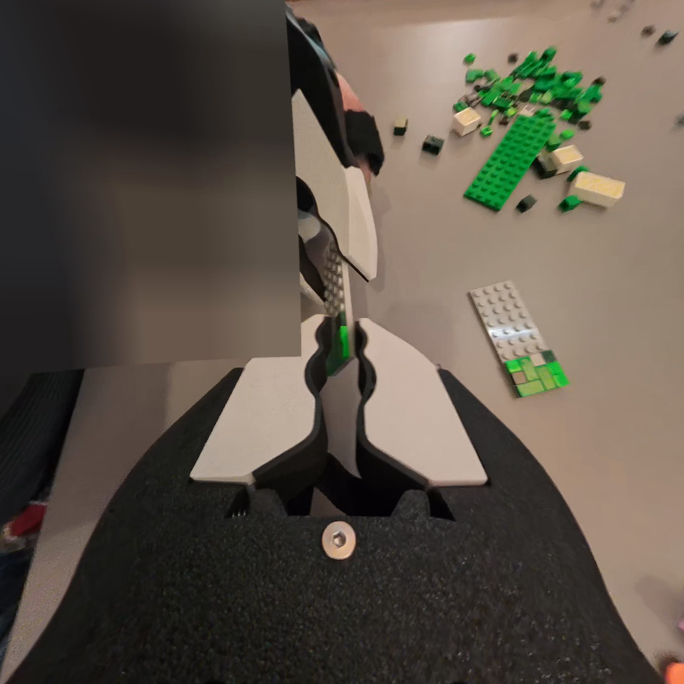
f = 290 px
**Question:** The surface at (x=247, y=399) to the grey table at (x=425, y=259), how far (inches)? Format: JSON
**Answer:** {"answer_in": 7.3}

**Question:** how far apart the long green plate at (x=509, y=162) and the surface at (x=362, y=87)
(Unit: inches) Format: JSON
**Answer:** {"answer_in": 6.6}

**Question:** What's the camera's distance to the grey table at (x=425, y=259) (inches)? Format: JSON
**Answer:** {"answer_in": 8.8}

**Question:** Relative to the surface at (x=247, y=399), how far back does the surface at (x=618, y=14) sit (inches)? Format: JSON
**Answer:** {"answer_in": 8.7}

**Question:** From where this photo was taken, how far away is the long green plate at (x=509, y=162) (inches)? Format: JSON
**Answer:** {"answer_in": 9.5}

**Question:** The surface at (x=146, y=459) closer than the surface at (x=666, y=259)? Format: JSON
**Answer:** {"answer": true}

